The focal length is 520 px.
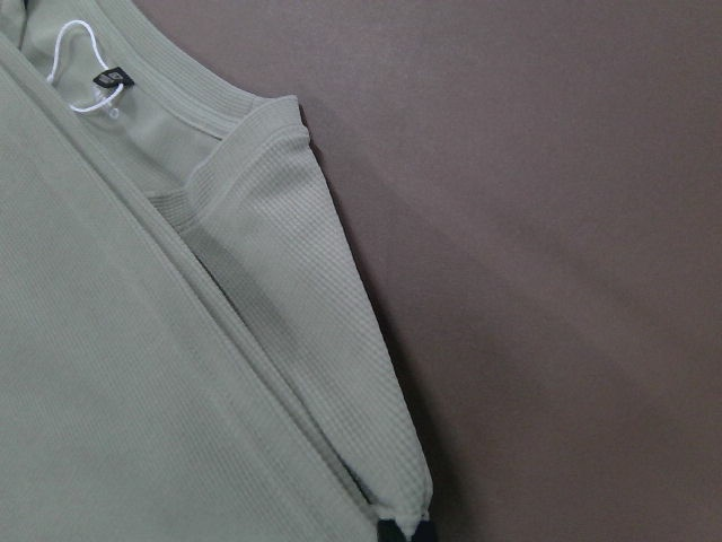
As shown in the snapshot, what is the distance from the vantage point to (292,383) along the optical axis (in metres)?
0.20

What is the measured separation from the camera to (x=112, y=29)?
257mm

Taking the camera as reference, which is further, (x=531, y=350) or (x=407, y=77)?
(x=407, y=77)

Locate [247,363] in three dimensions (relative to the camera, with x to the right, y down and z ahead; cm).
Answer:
(-4.6, 3.7, 20.7)

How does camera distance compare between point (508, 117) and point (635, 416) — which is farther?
point (508, 117)

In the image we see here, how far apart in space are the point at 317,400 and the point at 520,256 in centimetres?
9.3

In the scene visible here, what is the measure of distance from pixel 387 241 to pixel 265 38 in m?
0.11

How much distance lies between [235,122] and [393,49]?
0.08 m

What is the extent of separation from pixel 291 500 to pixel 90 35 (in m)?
0.24

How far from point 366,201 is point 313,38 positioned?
0.08m

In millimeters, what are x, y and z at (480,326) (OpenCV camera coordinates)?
(44, 22, 197)

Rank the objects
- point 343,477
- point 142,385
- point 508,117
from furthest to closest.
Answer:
1. point 142,385
2. point 508,117
3. point 343,477

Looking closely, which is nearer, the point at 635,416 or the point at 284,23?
the point at 635,416

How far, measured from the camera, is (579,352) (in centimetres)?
18.7

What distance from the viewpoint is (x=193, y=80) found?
0.804 ft

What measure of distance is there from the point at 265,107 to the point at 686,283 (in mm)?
181

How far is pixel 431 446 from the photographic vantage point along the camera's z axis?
198 millimetres

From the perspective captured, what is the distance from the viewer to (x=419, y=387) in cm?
20.1

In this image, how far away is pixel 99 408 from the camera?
23.5cm

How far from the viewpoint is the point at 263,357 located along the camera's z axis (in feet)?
0.68

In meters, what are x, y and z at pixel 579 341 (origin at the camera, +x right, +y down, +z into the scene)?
(0.078, 0.026, 0.187)

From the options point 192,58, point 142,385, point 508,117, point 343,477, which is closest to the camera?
point 343,477

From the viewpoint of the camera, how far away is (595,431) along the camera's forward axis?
0.601 feet
